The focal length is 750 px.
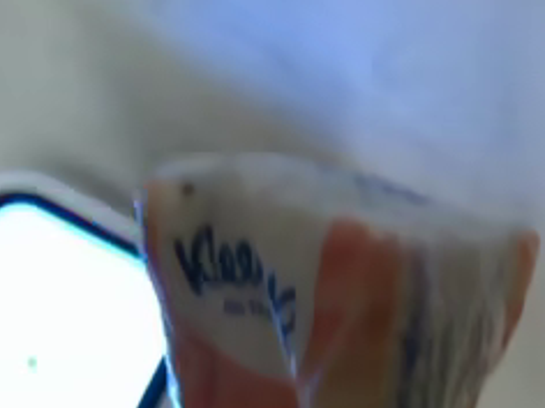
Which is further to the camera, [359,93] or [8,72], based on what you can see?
[8,72]

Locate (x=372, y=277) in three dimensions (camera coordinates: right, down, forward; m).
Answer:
(0.011, 0.008, 0.078)

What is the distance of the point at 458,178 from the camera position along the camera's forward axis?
24.7 centimetres

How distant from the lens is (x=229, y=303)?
95mm

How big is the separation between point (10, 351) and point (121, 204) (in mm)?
100

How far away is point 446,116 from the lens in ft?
0.759

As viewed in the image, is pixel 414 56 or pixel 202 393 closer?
pixel 202 393

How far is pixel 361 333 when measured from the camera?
0.079 meters

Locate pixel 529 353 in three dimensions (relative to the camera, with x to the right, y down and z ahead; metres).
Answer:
(0.108, 0.062, 0.299)

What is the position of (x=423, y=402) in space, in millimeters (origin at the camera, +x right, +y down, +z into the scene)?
(16, 21, 78)

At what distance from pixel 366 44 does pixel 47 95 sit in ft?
0.393

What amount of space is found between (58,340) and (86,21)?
100mm

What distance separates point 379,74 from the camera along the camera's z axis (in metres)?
0.229

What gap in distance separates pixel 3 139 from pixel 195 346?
225 mm

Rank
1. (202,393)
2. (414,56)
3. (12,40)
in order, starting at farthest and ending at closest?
1. (12,40)
2. (414,56)
3. (202,393)

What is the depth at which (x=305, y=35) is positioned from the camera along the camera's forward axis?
22.8 cm

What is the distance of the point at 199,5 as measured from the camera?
23.2cm

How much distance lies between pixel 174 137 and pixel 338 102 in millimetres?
65

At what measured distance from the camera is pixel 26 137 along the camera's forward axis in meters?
0.297

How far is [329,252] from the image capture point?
3.19 inches

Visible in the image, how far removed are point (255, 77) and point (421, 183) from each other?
0.065 metres

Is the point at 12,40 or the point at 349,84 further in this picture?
the point at 12,40

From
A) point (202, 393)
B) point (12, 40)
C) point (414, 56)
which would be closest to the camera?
point (202, 393)
